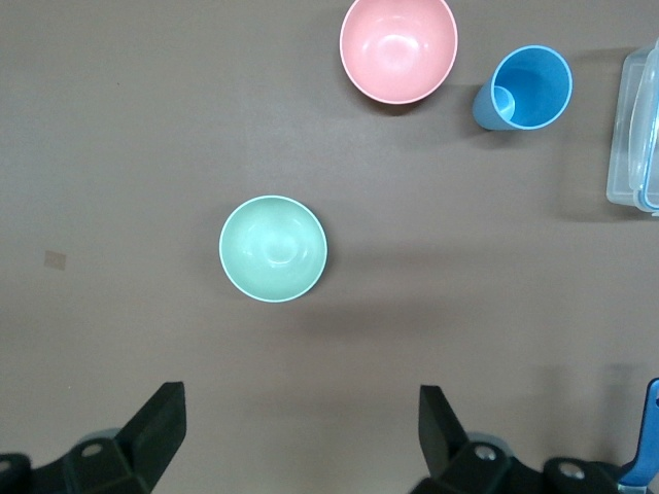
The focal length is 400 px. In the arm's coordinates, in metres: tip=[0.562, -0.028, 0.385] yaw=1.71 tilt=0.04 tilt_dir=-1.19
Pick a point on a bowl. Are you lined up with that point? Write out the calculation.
Bowl: pixel (273, 242)
Spot straight below the gripper: (331, 256)
Gap right in the picture ≈ -0.077 m
Gap up in the picture ≈ 0.022 m
Picture right, in the arm's axes = (cos(yaw), sin(yaw)) = (cos(1.71), sin(1.71)) = (-0.139, 0.990)
Picture up, in the arm's axes = (-sin(yaw), cos(yaw)) = (-0.990, -0.139)
Move = gap right × picture right + gap up × picture up = -0.077 × (-0.139, 0.990) + 0.022 × (-0.990, -0.139) = (-0.011, -0.079) m
New position = tip + move = (0.562, -0.028) + (-0.011, -0.079) = (0.551, -0.107) m
Distance to move = √((-0.011)² + (-0.079)²) = 0.080 m
Lined up (within 0.02 m)? 0.080 ≥ 0.02, so no
